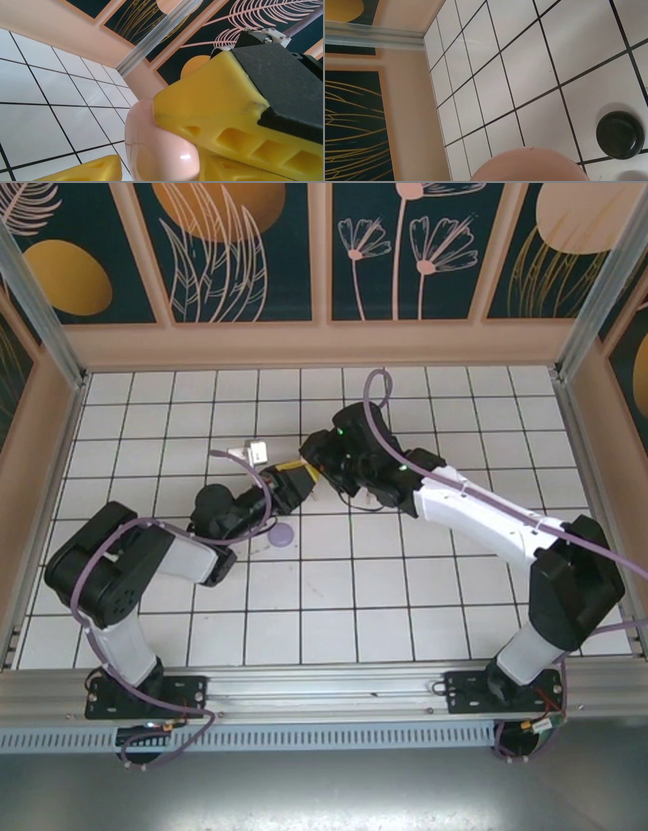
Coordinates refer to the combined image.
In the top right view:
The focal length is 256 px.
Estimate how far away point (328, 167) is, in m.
0.538
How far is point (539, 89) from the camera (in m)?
0.358
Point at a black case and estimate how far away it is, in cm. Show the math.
Pixel: (620, 135)
Opposite edges: (596, 135), (644, 135)
Apparent span = 644 - 596 = 48 px
Physical span ≈ 4.7 cm
Distance = focal length * physical span / apparent span = 256 * 4.7 / 48 = 25.1 cm
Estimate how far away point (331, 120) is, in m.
0.565
